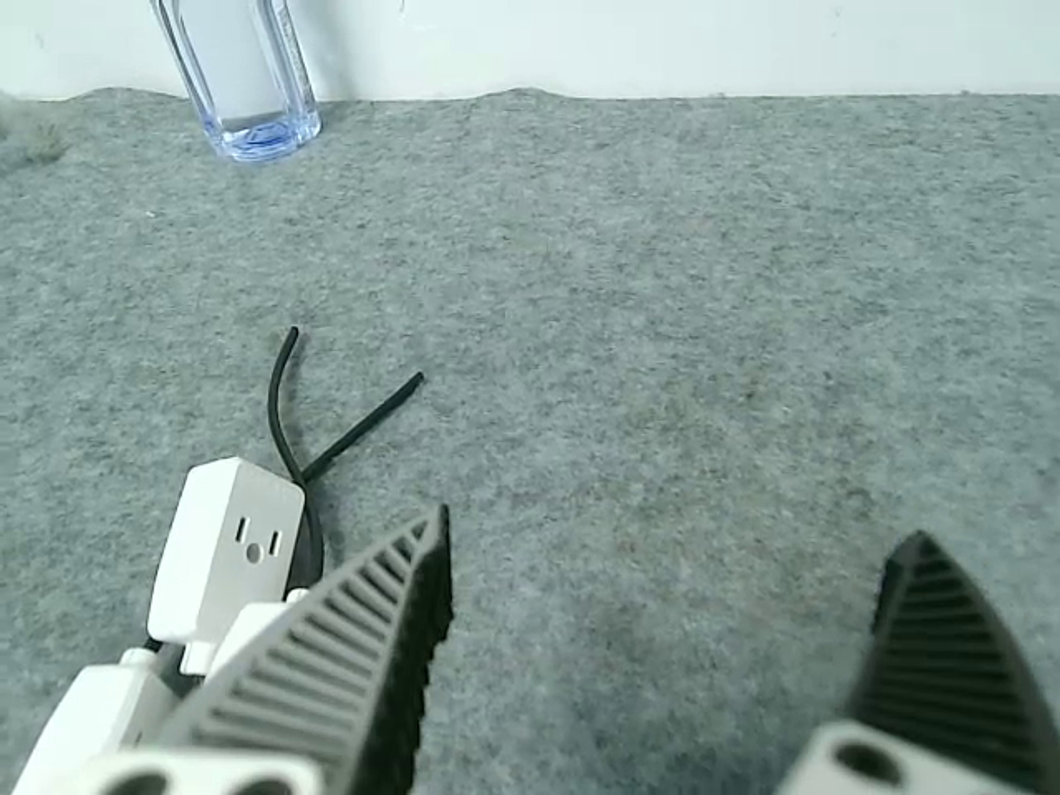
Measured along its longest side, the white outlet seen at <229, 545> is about 6 cm.
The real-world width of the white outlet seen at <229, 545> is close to 3 cm.
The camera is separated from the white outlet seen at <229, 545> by 20 cm.
